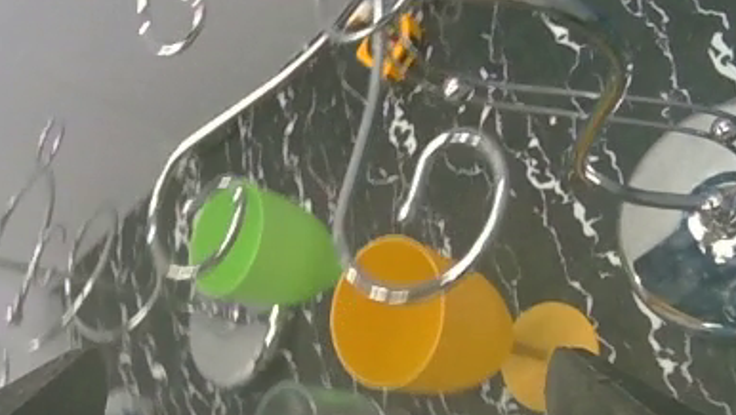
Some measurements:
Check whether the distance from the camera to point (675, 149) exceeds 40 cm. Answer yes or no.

Yes

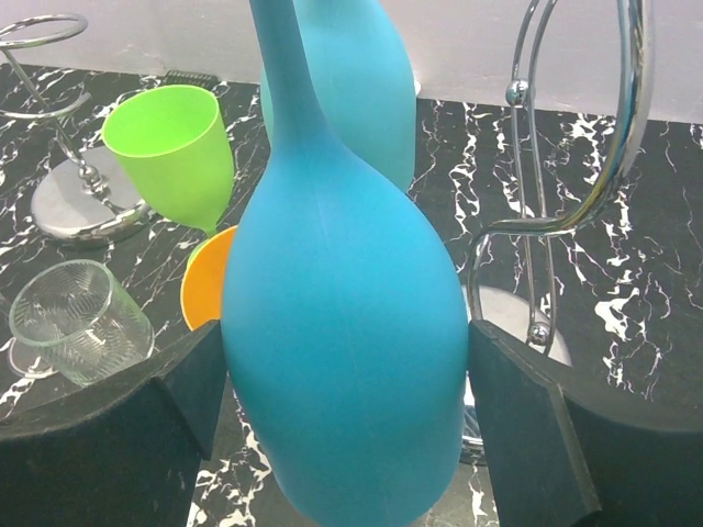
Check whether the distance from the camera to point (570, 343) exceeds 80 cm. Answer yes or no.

No

